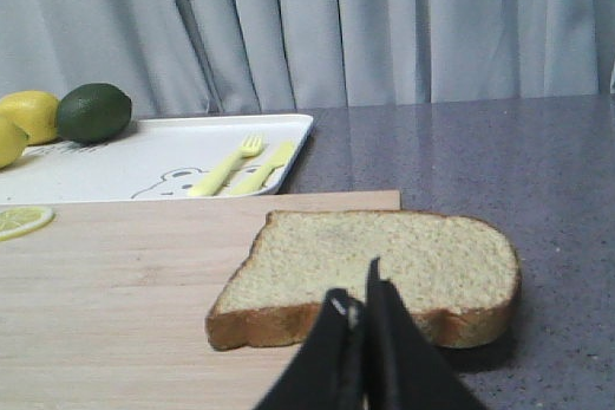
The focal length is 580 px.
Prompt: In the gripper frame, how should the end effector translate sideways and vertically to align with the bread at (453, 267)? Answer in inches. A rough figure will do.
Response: 2 in to the right / 3 in down

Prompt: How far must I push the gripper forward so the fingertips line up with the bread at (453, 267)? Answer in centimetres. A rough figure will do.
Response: 15 cm

